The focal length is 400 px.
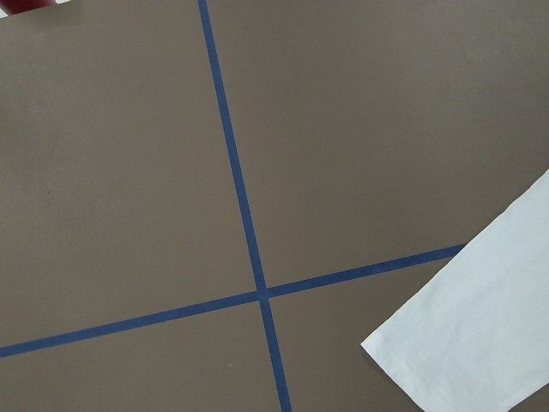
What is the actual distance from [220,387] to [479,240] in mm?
299

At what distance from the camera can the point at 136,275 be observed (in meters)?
0.418

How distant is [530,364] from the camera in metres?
0.380

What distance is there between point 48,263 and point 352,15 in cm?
44.0

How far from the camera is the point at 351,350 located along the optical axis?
0.392m

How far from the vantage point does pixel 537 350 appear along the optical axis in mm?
382

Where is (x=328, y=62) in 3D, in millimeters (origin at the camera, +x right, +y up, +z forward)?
(62, 167, 457)

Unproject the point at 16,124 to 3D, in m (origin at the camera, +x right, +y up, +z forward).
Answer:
(-0.300, 0.097, 0.462)

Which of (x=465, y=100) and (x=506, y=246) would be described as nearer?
(x=506, y=246)

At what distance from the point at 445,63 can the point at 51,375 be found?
1.758 ft

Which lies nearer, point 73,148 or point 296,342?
point 296,342

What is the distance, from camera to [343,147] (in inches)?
17.12

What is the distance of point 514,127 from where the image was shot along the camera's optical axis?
0.429 m

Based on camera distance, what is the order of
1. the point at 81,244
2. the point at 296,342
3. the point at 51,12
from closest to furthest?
1. the point at 296,342
2. the point at 81,244
3. the point at 51,12

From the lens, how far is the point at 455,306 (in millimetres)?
395

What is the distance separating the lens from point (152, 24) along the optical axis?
480mm

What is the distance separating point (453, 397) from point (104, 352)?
1.133 feet
